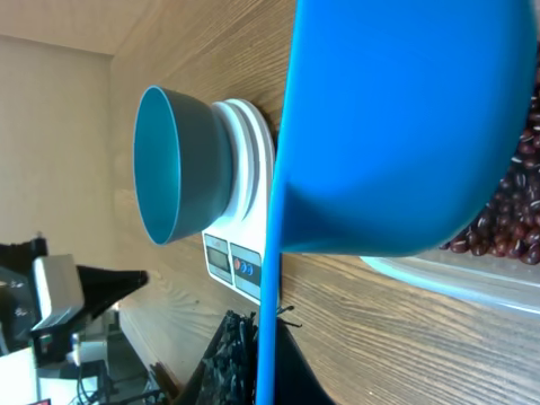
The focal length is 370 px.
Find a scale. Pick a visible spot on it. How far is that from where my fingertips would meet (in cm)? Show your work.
Where the fingertips would meet: pixel (262, 335), depth ≈ 9.5 cm
Scale: pixel (235, 236), depth ≈ 41.4 cm
Forward = object depth - fingertip depth = 41.4 - 9.5 = 31.9 cm
Right of the fingertips ≈ -3.1 cm
Down from the fingertips ≈ 0.6 cm
Distance = sqrt(forward^2 + right^2 + down^2) = sqrt(31.9^2 + (-3.1)^2 + 0.6^2) = 32.1 cm
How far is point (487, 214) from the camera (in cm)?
17.9
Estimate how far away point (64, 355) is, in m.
0.29
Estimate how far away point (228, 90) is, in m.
0.46
